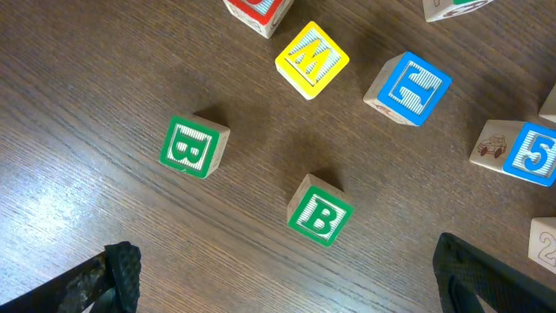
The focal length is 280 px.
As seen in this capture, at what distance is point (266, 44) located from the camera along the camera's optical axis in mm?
183

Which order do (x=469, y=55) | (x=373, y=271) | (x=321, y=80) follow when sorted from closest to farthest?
1. (x=321, y=80)
2. (x=469, y=55)
3. (x=373, y=271)

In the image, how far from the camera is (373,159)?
192mm

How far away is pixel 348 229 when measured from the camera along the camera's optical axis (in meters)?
0.201

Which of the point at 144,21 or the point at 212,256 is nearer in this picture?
the point at 144,21

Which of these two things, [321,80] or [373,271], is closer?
[321,80]

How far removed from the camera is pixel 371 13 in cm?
17.7

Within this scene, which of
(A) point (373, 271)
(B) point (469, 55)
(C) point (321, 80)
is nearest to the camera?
(C) point (321, 80)

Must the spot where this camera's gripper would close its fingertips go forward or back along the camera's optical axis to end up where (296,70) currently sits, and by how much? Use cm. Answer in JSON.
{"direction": "forward", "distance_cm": 6.0}

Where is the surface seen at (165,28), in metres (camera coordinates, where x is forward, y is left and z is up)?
(0.184, 0.074, 0.085)

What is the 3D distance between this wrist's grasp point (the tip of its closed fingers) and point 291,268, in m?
0.123

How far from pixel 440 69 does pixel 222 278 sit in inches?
8.27

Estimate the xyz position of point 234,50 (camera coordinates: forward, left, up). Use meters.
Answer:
(0.185, 0.028, 0.070)

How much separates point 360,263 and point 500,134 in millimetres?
123

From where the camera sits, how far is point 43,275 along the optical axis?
0.714 ft

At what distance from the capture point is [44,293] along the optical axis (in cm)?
6.2

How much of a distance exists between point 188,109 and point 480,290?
178mm

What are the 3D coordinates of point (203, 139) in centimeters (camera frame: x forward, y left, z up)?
(16.4, 4.3, 1.0)

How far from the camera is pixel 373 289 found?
0.681 ft

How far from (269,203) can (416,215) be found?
10.3 centimetres

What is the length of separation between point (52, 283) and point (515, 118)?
0.245 m

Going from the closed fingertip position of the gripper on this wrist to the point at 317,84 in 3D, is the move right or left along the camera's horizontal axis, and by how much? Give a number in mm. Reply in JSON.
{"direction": "right", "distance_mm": 23}

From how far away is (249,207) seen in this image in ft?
0.660

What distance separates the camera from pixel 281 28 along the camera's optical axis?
181mm

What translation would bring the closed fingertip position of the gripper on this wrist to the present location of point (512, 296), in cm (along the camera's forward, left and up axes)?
(-3.6, -5.1, 0.4)

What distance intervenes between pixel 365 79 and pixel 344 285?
148 millimetres

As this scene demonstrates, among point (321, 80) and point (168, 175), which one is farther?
point (168, 175)
